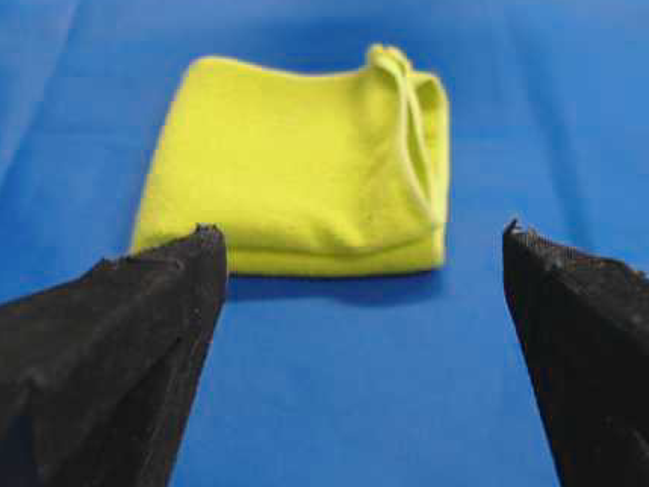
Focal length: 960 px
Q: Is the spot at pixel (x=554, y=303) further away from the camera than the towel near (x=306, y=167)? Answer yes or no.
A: no
